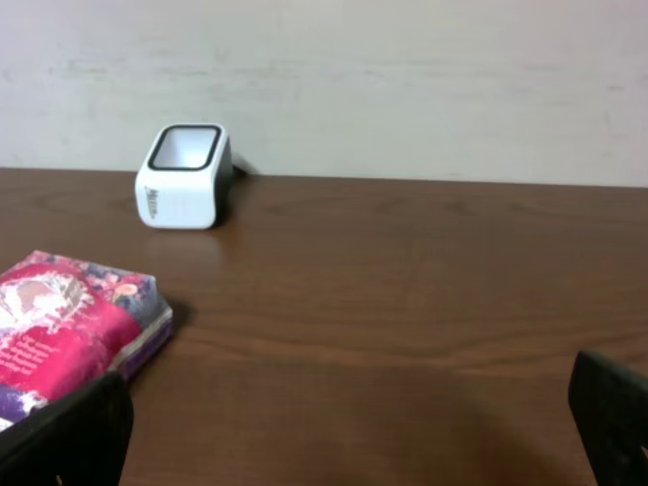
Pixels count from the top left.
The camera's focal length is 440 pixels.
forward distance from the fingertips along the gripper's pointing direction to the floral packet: 15.6 cm
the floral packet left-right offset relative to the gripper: 17.2 cm to the left
